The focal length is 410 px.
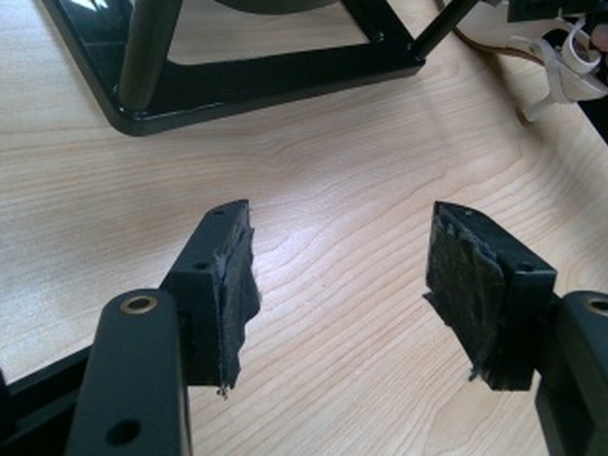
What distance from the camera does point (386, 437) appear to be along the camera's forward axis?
0.200 meters

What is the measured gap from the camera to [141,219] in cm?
18.6

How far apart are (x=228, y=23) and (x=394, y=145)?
140 mm

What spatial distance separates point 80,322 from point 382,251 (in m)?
0.164

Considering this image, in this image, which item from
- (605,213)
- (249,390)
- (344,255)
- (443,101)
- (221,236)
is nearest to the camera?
(221,236)

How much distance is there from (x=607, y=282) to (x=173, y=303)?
16.44 inches

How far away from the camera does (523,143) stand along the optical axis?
15.87 inches

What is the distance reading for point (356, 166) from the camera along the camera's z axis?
0.270 meters

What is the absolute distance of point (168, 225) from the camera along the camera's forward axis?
0.191 m

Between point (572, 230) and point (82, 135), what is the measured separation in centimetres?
39.8

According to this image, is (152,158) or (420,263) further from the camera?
(420,263)

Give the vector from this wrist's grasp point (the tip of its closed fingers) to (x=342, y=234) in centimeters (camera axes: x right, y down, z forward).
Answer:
(1.4, -0.4, 12.7)

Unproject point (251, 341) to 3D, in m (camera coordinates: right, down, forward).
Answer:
(-0.024, 0.051, 0.187)

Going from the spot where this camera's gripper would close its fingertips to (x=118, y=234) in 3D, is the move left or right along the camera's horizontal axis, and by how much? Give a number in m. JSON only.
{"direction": "left", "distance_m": 0.089}

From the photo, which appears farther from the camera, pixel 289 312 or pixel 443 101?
pixel 443 101

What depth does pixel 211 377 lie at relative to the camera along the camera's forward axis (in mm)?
81

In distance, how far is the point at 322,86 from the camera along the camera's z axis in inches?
10.77

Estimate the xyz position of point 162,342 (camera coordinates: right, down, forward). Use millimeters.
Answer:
(-21, 17, 62)

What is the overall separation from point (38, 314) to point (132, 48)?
110 mm

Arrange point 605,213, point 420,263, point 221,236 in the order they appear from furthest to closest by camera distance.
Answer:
point 605,213 → point 420,263 → point 221,236

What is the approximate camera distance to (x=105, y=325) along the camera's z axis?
6.6cm

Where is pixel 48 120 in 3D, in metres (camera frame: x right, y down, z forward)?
(-0.115, -0.048, 0.184)

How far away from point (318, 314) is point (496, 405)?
127 millimetres

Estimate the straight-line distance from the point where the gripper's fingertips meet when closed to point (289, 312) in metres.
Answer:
0.096

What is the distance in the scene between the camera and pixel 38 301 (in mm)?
153

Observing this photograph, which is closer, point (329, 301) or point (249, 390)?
point (249, 390)

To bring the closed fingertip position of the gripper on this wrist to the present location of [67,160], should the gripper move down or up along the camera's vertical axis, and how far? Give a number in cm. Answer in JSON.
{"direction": "up", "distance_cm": 3.7}
